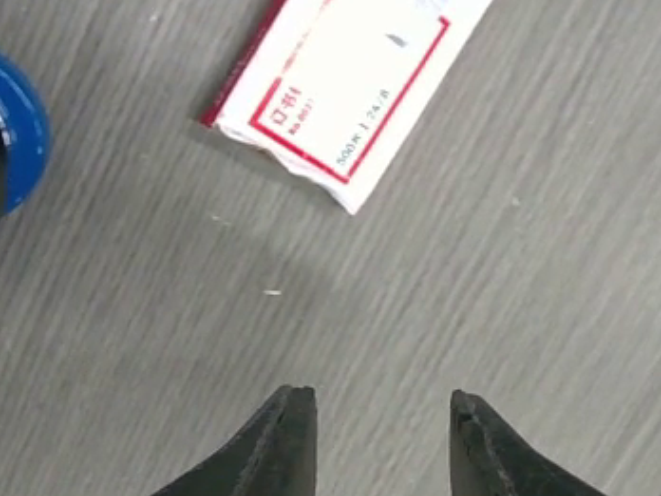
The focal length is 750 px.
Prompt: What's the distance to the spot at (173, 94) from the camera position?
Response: It's 166 mm away.

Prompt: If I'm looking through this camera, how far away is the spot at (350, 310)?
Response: I'd estimate 195 mm.

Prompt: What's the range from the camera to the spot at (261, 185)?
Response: I'd estimate 178 mm.

